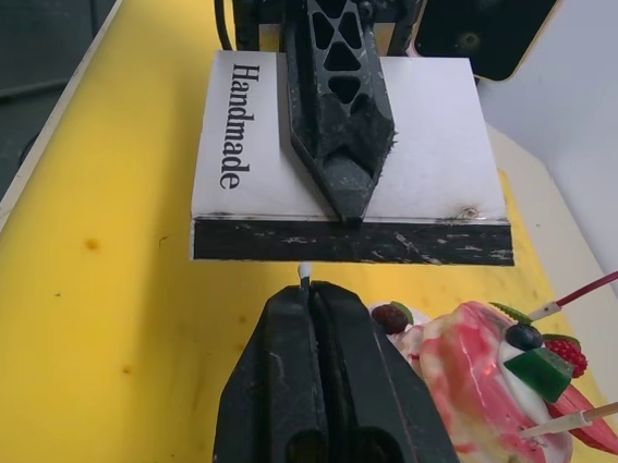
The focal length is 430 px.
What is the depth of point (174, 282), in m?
0.199
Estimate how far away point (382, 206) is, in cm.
11.1
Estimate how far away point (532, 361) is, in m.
0.176
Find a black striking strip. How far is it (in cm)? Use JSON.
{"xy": [443, 243], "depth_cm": 10.8}
